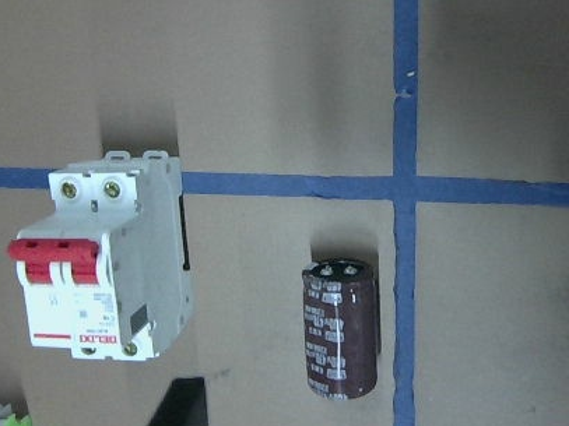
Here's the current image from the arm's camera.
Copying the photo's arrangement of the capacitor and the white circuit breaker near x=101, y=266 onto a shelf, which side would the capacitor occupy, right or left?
right

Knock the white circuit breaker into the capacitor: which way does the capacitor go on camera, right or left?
right

